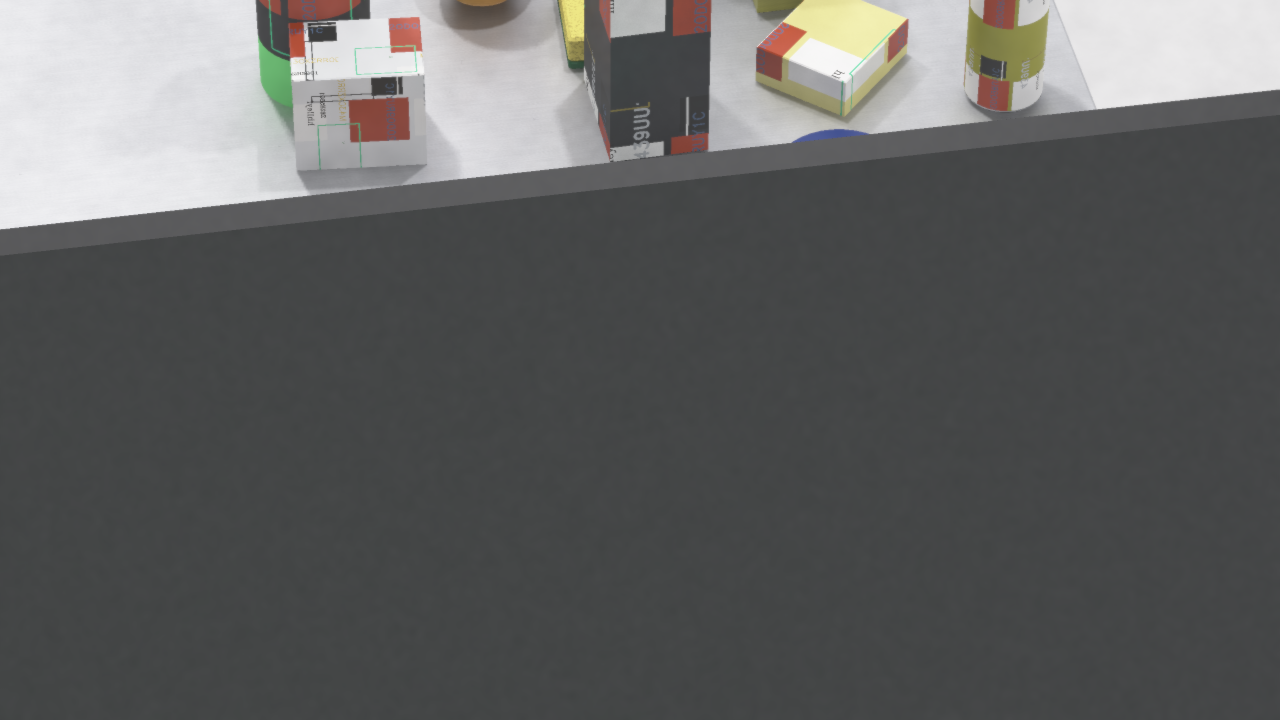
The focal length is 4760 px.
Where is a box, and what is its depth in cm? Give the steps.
Location: (358, 93)
Endpoints: (355, 20), (362, 167)
Span in the image = √((362 − 355)² + (167 − 20)²) = 147 px
Real span ≈ 9.7 cm
Depth = focal length × real span / span in the image = 4760 × 9.7 / 147 = 314.1 cm
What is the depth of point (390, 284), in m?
2.404
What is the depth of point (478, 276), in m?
2.411
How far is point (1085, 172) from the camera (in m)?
2.437
